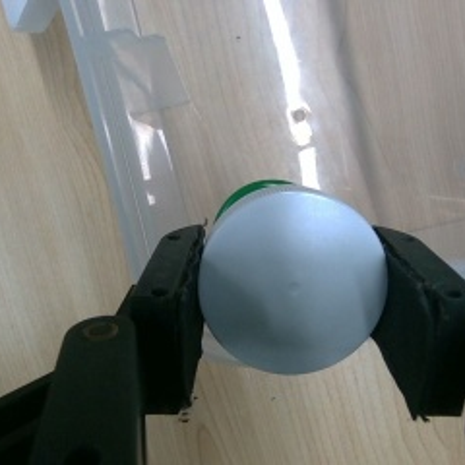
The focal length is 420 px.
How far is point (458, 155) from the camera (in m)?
0.221
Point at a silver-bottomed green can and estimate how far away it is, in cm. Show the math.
Position in the image: (289, 281)
Opposite edges: (202, 262), (385, 299)
Apparent size = √((385 − 202)² + (299 − 262)²) = 187 px
Physical size ≈ 3.9 cm
Depth = focal length × physical size ÷ apparent size = 420 × 3.9 ÷ 187 = 8.8 cm
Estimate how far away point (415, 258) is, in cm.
8.5
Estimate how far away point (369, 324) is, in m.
0.089
